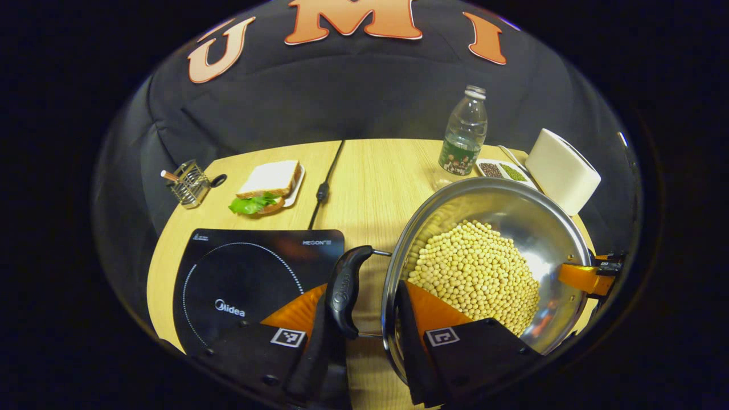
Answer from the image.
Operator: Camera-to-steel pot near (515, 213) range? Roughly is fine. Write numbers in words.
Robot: Eighteen centimetres.
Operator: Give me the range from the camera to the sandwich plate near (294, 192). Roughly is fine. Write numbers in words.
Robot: Twenty-nine centimetres.
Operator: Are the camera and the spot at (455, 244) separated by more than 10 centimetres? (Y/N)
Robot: Y.
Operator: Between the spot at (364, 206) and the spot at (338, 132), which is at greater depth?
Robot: The spot at (338, 132).
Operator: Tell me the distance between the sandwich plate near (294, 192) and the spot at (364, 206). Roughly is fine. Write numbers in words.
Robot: Twelve centimetres.
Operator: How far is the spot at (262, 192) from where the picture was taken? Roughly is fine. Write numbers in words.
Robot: Twenty-six centimetres.
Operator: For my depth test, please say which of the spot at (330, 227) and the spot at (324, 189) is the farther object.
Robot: The spot at (324, 189).
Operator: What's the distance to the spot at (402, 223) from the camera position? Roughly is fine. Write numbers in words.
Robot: Twenty-four centimetres.
